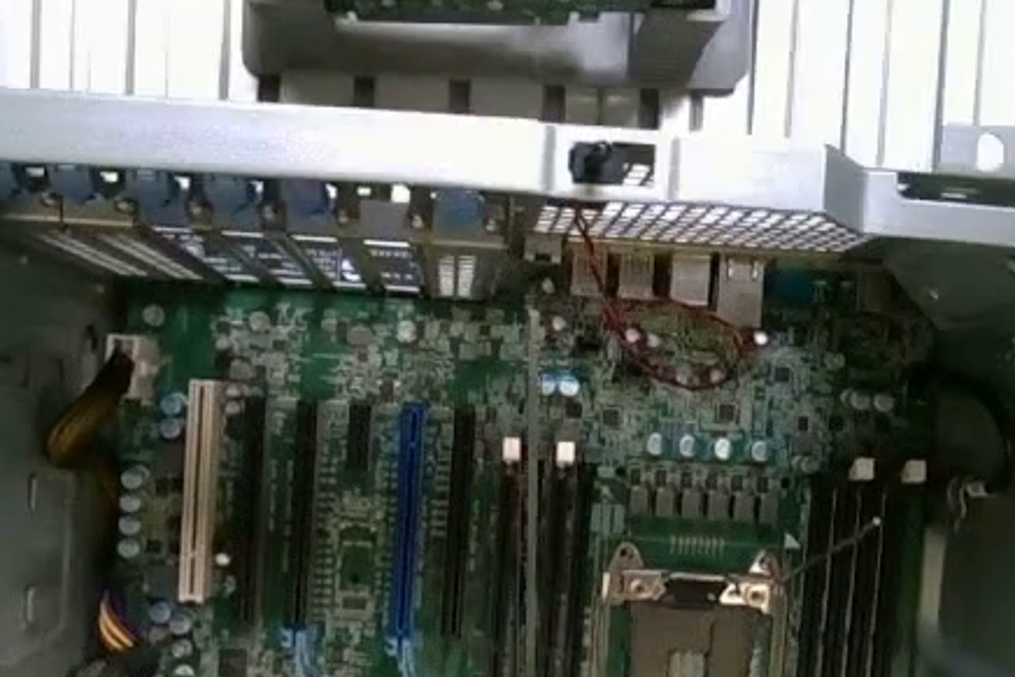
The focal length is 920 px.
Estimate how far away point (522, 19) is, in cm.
35.5
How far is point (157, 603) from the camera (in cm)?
36.3
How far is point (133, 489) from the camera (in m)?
0.36
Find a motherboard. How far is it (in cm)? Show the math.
Pixel: (403, 512)
Opposite edges: (114, 560), (905, 540)
Size in pixels = √((905 − 114)² + (560 − 540)²) = 791 px
Actual size ≈ 31.6 cm
Distance from the camera = focal length × actual size ÷ size in pixels = 920 × 31.6 ÷ 791 = 36.8 cm
